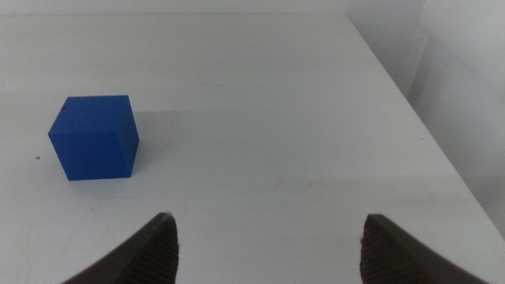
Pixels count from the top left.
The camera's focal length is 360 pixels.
(1) For a two-finger grasp, how wide is the blue cube at pixel x=93, y=135? Roughly is fine. Reply in plain English.
Solution: Roughly 71 mm.
